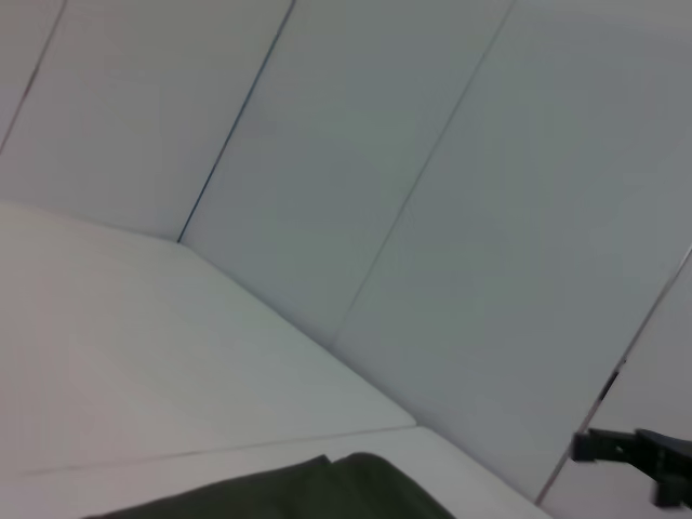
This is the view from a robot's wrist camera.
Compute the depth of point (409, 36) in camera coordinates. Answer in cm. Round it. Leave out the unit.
98
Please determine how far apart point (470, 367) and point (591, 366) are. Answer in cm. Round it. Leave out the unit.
15
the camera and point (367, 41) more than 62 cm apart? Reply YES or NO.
YES
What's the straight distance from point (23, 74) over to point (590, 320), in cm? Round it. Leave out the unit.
75
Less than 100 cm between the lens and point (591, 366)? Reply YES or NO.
YES
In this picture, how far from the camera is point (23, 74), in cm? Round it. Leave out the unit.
81
